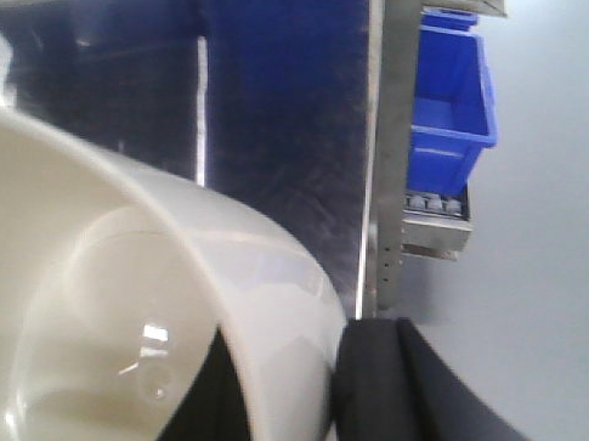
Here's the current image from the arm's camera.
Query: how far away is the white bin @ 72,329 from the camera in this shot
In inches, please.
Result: 6.7 in
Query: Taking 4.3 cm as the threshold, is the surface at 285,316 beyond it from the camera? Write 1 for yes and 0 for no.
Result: 1
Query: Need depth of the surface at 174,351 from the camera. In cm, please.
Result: 16.6 cm
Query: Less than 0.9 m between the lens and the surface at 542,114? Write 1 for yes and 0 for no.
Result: 0
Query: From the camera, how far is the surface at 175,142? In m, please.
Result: 0.450 m
